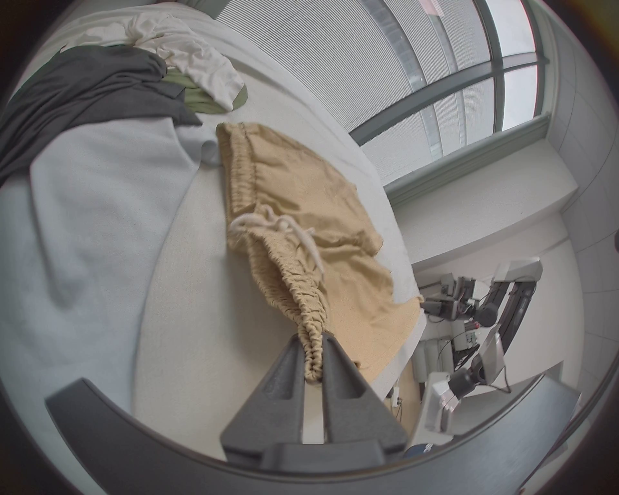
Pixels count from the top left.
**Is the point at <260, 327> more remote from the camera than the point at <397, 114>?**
No

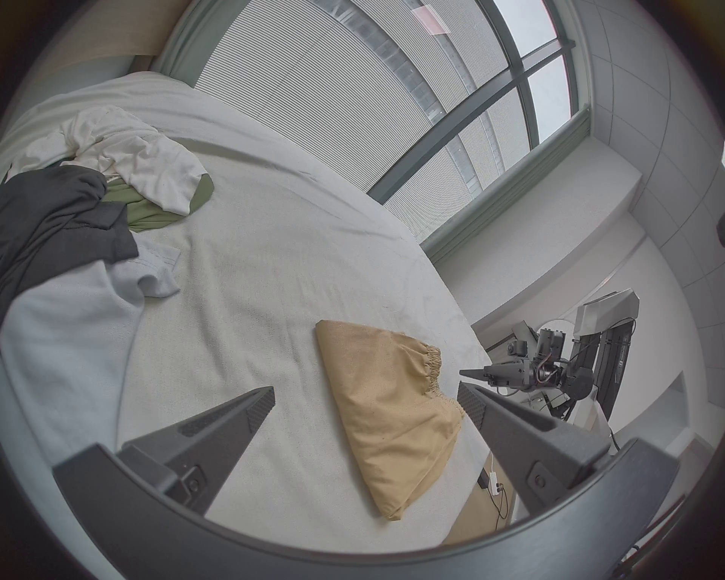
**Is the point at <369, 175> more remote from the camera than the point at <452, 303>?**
Yes

